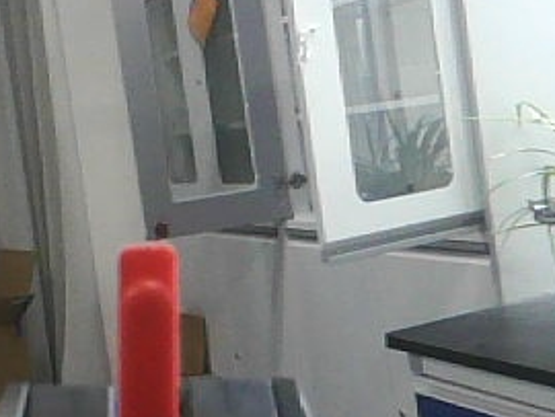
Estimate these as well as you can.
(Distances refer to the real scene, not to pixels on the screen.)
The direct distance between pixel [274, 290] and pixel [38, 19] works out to 1.46 m.
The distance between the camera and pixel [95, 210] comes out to 3.67 m.
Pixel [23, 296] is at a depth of 3.07 m.
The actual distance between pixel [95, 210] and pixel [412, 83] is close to 1.92 m.
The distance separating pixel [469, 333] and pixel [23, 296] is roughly 1.66 m.
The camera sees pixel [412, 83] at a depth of 2.00 m.
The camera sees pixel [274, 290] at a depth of 2.93 m.
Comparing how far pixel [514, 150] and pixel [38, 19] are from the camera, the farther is pixel [38, 19].
